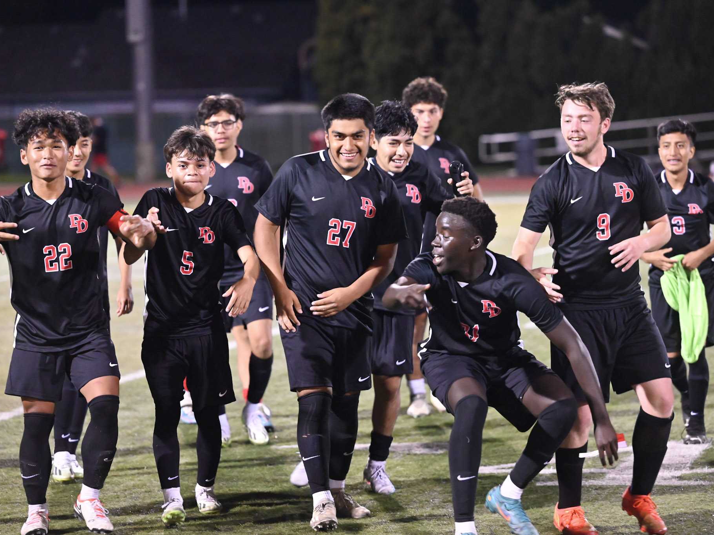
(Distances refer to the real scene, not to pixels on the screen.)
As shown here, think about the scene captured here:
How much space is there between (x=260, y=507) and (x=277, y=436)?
2870 mm

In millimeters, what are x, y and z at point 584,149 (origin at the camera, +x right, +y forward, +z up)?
(1114, 10194, 576)

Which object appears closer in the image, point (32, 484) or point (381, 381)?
point (32, 484)

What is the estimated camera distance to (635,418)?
14.2m

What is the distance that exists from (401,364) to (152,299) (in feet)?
5.42

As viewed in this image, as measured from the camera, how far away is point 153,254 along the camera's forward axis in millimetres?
10486

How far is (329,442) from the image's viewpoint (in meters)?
10.3

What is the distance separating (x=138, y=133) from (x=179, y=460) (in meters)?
49.6

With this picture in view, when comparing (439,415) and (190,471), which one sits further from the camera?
(439,415)

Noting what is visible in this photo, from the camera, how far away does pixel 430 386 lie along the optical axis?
961 centimetres

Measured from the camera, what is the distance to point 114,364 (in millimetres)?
10056

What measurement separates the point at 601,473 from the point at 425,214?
2444mm

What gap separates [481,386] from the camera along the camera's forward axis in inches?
372

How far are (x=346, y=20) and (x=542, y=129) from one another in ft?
40.9

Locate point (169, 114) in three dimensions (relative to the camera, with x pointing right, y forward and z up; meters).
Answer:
(-6.58, 72.96, 5.38)

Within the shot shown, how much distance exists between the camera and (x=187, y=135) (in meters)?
10.7

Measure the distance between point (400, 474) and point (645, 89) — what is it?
4743cm

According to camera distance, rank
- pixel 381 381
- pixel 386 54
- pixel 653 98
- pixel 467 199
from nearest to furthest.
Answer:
pixel 467 199, pixel 381 381, pixel 653 98, pixel 386 54

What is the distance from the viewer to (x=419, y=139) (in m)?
14.6

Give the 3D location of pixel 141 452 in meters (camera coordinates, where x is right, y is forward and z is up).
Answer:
(-1.35, 13.05, -1.16)

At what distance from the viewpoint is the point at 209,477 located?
10683 millimetres

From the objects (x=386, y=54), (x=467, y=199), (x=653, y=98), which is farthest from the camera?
(x=386, y=54)

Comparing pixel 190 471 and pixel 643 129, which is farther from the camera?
pixel 643 129
